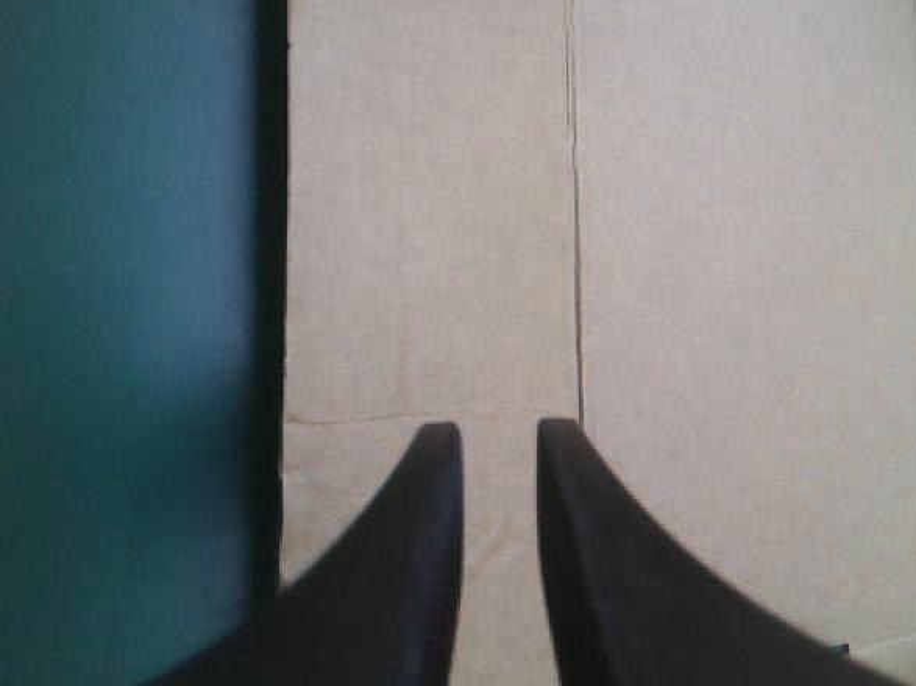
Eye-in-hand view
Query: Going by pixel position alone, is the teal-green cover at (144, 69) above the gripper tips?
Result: Yes.
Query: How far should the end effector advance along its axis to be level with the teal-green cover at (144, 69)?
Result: 9cm forward.
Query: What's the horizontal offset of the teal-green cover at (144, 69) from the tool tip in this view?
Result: Roughly 8cm to the left.
